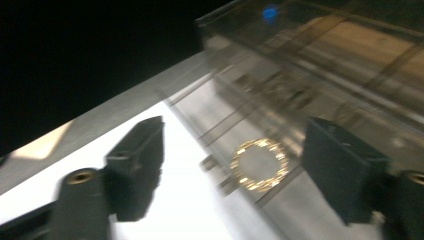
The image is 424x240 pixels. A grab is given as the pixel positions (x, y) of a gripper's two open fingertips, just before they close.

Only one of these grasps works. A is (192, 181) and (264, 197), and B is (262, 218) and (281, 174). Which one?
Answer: A

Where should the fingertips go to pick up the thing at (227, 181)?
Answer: [[211, 208], [237, 169]]

